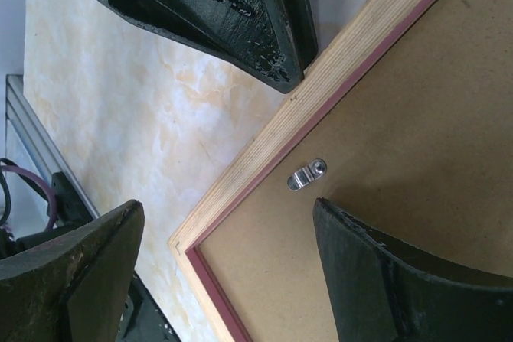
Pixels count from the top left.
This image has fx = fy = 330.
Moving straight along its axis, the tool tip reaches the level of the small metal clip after 1.3 centimetres.
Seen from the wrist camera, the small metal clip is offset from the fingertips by 3.7 centimetres to the right.
